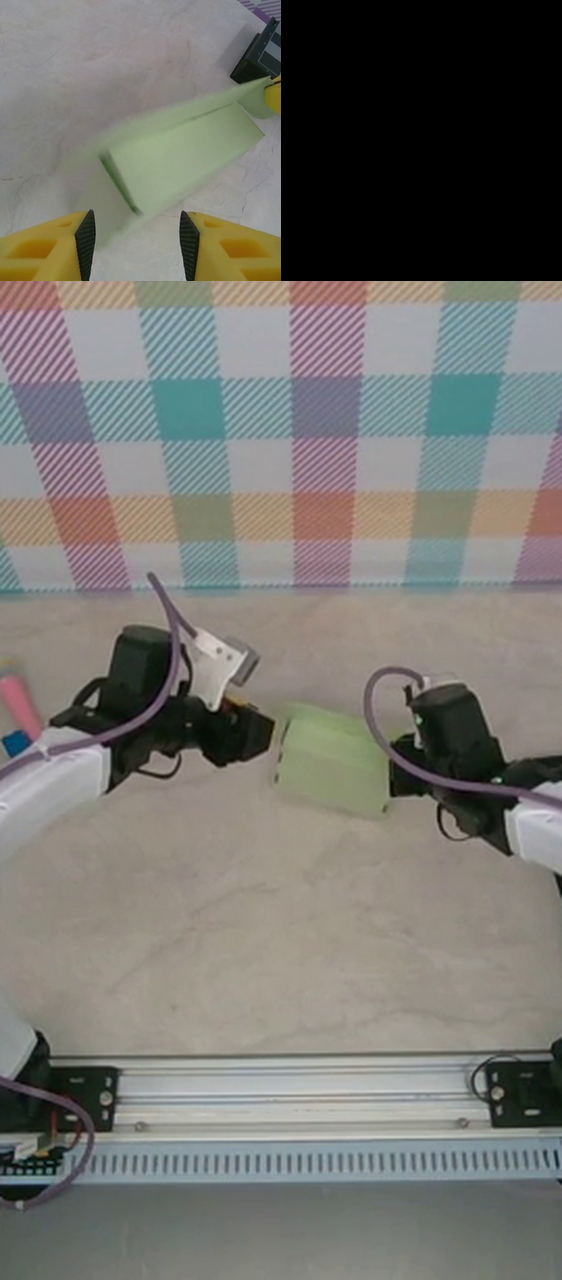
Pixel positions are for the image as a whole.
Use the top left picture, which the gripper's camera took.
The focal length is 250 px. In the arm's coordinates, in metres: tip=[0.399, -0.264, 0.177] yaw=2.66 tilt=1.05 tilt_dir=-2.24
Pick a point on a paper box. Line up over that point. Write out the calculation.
Paper box: pixel (189, 153)
Going straight down, the gripper lands at: (85, 260)
Offset right in the picture ≈ 0.053 m
Offset up in the picture ≈ 0.059 m
Picture right, in the arm's axes = (cos(yaw), sin(yaw)) = (cos(2.66), sin(2.66)) = (-0.886, 0.463)
Picture up, in the arm's axes = (-sin(yaw), cos(yaw)) = (-0.463, -0.886)
Move = offset right * picture right + offset up * picture up = 0.053 * (-0.886, 0.463) + 0.059 * (-0.463, -0.886) = (-0.074, -0.028) m
Goal = tip + move = (0.399, -0.264) + (-0.074, -0.028) = (0.325, -0.292) m
Length of the move = sqrt((-0.074)^2 + (-0.028)^2) = 0.079 m
Lined up to begin with (within 0.02 m)? 0.079 >= 0.02, so no
